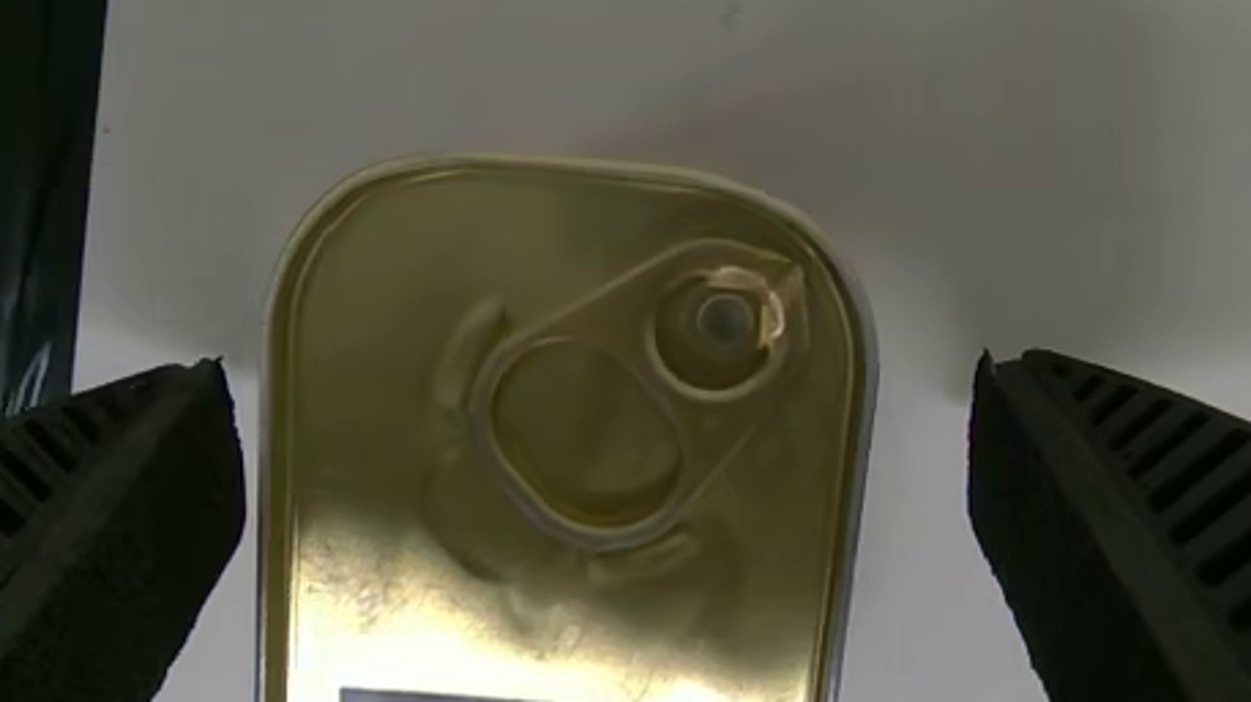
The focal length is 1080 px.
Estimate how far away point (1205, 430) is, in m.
0.095
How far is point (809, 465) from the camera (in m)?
0.102
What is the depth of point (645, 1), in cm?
14.0
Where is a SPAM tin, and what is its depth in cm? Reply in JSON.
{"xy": [572, 621], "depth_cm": 10.6}
